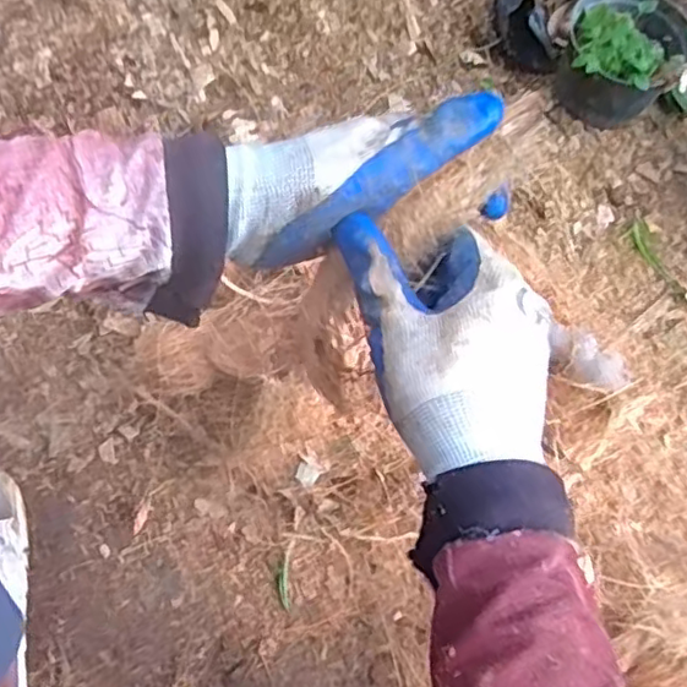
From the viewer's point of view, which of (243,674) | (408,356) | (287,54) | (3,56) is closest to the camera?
(408,356)

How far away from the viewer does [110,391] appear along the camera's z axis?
71.5cm

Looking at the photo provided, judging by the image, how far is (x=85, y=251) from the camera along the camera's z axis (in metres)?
0.32

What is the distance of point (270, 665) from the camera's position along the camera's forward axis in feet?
2.17

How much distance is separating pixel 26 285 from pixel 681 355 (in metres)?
0.69

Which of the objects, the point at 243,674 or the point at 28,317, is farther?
the point at 28,317

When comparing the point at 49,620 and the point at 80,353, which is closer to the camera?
the point at 49,620

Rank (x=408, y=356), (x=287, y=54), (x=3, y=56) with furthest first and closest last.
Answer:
(x=287, y=54) → (x=3, y=56) → (x=408, y=356)

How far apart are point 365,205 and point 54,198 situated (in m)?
0.14

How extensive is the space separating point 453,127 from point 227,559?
48.5 cm

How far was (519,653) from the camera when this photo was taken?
0.830ft

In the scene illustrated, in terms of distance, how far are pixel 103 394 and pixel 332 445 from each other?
246mm

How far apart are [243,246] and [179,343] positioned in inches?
14.40

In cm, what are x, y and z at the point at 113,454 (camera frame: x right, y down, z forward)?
(-22.5, 10.9, 70.1)

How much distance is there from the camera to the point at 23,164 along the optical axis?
0.994 ft

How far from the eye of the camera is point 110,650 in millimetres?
654

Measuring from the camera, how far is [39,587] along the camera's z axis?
2.176 feet

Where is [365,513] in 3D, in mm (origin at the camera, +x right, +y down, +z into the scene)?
(20, 155, 656)

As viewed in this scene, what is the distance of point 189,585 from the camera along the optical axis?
675 mm

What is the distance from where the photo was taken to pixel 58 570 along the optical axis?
26.36 inches

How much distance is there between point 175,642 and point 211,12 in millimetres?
661

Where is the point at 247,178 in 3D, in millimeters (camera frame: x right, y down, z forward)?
(-43, -75, 325)

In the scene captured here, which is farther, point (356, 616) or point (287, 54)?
point (287, 54)
